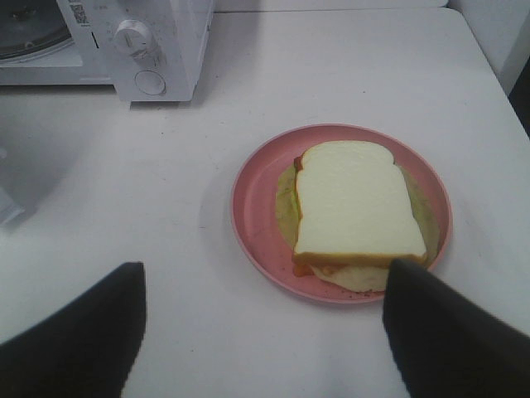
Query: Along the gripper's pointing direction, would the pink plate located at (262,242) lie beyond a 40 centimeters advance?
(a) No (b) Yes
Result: (a)
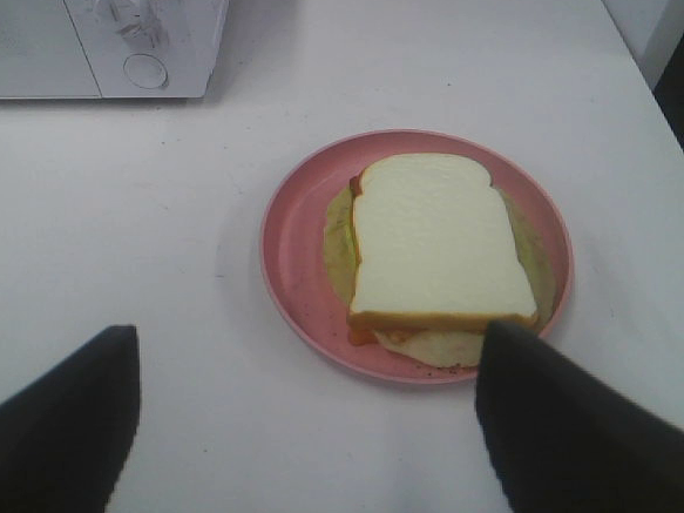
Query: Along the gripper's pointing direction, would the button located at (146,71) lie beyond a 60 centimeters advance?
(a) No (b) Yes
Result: (a)
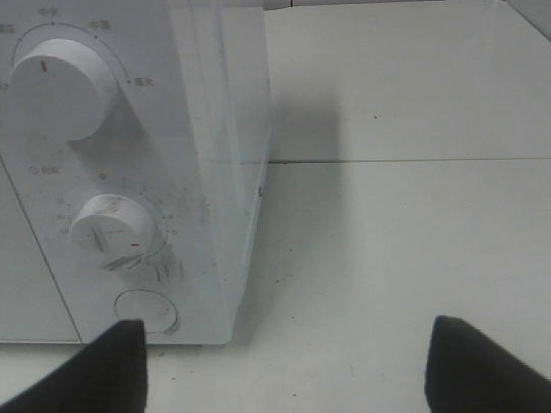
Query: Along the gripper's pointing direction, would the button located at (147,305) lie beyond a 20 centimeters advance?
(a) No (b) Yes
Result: (a)
